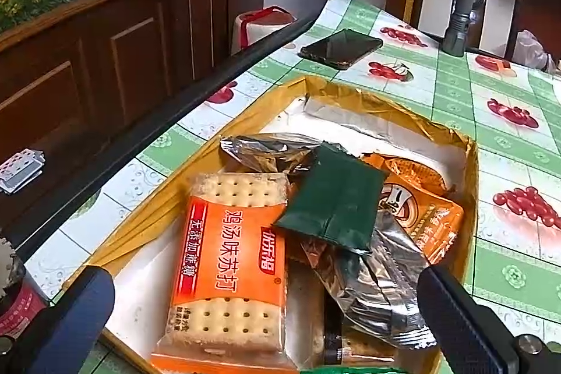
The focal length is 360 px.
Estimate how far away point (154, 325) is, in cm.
18.9
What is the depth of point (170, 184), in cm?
22.7
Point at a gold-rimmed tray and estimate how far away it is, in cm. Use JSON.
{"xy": [464, 247], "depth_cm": 20.0}
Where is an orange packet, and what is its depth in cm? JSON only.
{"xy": [422, 205], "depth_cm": 23.6}
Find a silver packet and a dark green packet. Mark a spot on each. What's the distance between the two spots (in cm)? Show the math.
Silver packet: at (375, 294), depth ≈ 16.0 cm
Dark green packet: at (334, 201), depth ≈ 19.8 cm
Gap across the image ≈ 4.4 cm
Depth gap = 19.8 − 16.0 = 3.8 cm
Distance = √(gap across the image² + depth gap²) = √(4.4² + 3.8²) = 5.8 cm
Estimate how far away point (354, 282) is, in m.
0.165
